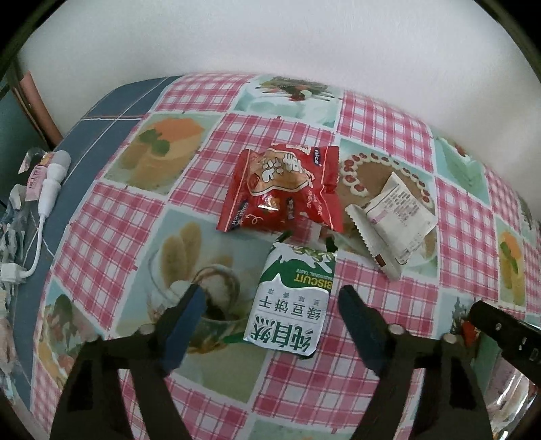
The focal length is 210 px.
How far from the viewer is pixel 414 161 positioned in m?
0.17

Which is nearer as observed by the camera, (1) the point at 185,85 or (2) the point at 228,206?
(2) the point at 228,206

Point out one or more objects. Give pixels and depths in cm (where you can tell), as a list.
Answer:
- white packet (396, 217): 13.4 cm
- plug (51, 183)
- green-and-white biscuit packet (291, 305): 10.6 cm
- red snack bag (281, 190): 13.0 cm

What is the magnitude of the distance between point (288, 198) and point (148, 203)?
0.12 metres

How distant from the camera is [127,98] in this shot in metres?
0.27

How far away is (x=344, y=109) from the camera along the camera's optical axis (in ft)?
0.64

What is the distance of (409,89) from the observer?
0.627 ft

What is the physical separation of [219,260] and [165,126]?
0.610 feet

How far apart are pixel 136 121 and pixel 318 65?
0.28 m

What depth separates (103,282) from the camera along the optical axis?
0.13 metres

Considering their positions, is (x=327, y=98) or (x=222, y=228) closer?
(x=222, y=228)

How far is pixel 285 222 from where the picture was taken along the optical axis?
0.461 feet

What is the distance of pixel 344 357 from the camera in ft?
0.37

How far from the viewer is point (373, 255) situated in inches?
5.28

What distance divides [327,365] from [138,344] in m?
0.11

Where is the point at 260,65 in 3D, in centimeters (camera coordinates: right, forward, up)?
(-1.4, 25.1, 26.5)

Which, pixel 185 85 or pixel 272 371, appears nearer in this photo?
pixel 272 371

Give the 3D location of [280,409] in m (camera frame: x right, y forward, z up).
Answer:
(0.007, 0.098, -0.114)
